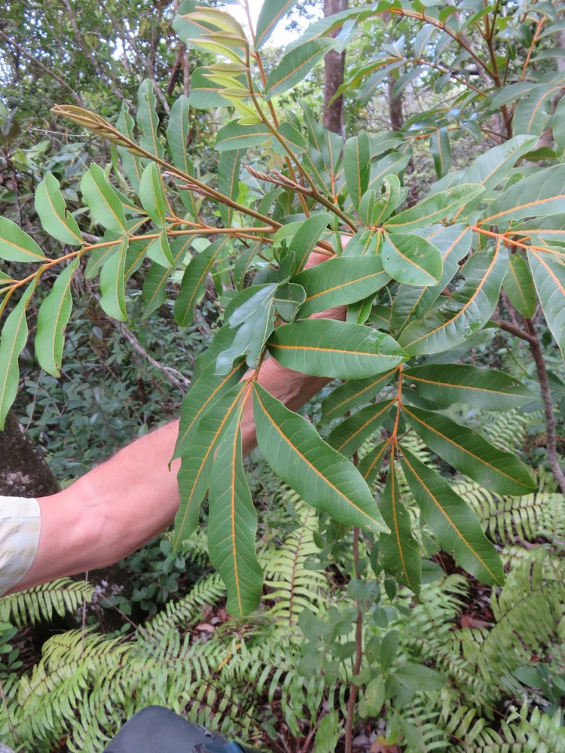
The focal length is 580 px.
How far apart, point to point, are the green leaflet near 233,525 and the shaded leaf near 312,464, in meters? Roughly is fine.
Approximately 0.09 m
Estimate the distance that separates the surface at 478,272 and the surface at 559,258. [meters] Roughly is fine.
Approximately 0.07 m
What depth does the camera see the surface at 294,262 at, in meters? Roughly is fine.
Approximately 0.55 m
